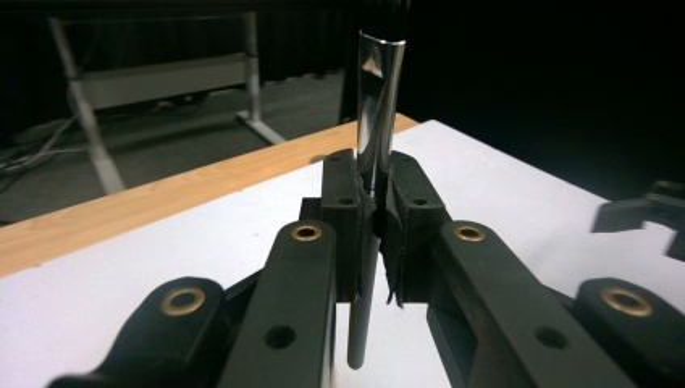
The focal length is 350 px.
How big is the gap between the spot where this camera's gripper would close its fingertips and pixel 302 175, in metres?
0.365

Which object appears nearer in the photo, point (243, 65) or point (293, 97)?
point (243, 65)

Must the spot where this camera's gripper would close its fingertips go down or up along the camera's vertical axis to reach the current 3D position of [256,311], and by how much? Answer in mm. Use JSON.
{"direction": "down", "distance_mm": 23}

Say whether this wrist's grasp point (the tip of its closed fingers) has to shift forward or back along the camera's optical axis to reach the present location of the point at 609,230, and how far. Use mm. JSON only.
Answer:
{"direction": "forward", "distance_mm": 165}

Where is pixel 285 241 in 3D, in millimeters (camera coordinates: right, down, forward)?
(-12, 10, 73)

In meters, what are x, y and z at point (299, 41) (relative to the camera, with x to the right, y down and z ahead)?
(-0.291, -1.038, 2.374)

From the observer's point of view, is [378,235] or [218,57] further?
[218,57]

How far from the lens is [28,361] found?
245 mm

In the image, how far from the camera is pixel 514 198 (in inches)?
18.72

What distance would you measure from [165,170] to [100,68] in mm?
554

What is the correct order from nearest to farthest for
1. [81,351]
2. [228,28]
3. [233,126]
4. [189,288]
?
[189,288], [81,351], [228,28], [233,126]

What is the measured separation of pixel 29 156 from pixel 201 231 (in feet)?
5.793

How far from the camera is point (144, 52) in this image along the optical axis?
1644 millimetres

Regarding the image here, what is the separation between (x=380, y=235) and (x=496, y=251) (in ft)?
0.128

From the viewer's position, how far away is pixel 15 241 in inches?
13.81

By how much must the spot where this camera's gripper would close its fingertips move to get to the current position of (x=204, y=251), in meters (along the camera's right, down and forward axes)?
(-0.141, 0.061, 0.236)

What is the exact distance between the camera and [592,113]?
79.1 cm

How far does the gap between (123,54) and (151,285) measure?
1707 mm

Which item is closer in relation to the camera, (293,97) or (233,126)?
(233,126)

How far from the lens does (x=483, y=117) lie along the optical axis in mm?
1026

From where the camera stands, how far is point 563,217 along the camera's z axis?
0.452 metres

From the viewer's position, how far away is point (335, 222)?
0.083 meters

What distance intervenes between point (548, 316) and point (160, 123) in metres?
2.165

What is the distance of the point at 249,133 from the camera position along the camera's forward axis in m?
1.923

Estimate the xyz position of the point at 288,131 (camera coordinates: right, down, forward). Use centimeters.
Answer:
(-29.9, -34.5, 193.6)

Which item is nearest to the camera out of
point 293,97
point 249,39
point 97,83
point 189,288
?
point 189,288

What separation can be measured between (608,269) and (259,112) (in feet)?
5.837
